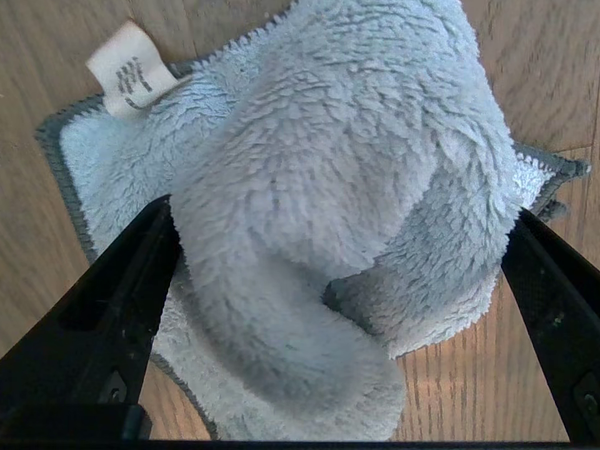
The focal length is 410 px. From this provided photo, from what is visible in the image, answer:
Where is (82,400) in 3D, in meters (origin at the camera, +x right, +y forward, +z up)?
(-0.035, 0.065, -0.028)

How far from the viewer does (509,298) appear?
16.2cm

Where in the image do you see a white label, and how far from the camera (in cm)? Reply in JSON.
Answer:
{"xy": [130, 69], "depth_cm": 11.4}

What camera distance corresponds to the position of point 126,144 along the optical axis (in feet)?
0.40

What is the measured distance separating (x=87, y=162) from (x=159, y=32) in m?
0.04

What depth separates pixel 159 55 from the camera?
0.11m

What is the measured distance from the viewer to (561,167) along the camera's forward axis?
137 millimetres

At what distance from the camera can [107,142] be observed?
0.12 metres

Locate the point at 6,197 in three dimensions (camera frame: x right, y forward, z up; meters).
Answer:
(-0.091, 0.127, 0.008)

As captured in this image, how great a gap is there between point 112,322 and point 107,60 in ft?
0.25

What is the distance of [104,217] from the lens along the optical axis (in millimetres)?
127

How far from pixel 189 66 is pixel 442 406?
17.4 centimetres

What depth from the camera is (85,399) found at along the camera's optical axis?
0.218ft

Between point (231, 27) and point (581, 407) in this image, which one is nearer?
point (581, 407)

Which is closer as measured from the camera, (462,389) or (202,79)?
(202,79)

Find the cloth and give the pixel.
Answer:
(335,155)

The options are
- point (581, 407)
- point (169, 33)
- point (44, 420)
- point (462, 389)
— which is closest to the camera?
point (44, 420)

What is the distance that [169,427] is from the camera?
0.18 metres

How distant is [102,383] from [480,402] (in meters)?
0.17
